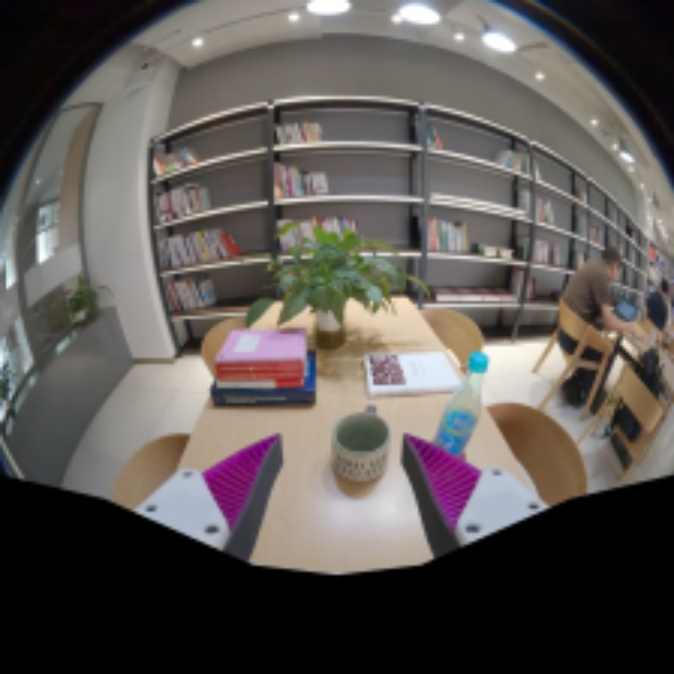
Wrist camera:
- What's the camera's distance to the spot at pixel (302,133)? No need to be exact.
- approximately 5 feet
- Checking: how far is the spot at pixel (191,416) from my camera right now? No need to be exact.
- approximately 5 feet
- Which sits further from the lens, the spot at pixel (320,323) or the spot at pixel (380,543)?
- the spot at pixel (320,323)
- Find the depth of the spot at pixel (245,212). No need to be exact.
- approximately 6 feet
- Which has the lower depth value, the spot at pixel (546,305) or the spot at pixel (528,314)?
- the spot at pixel (546,305)
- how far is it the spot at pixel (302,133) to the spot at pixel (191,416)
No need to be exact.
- approximately 7 feet
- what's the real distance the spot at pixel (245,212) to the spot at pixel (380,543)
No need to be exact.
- approximately 7 feet
